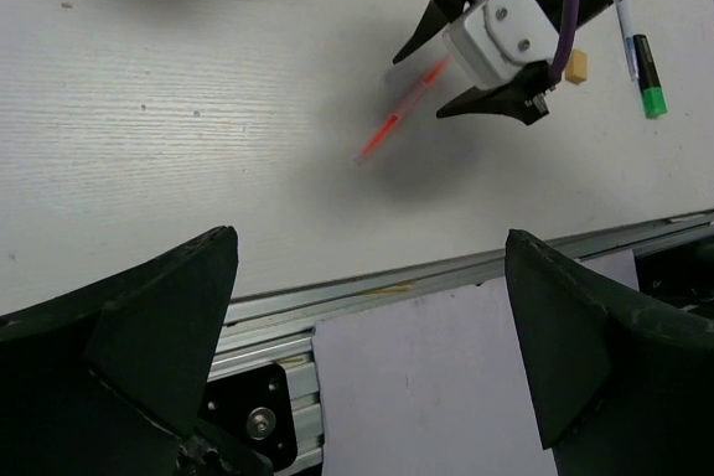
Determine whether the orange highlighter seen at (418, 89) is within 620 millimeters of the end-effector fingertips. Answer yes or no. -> Yes.
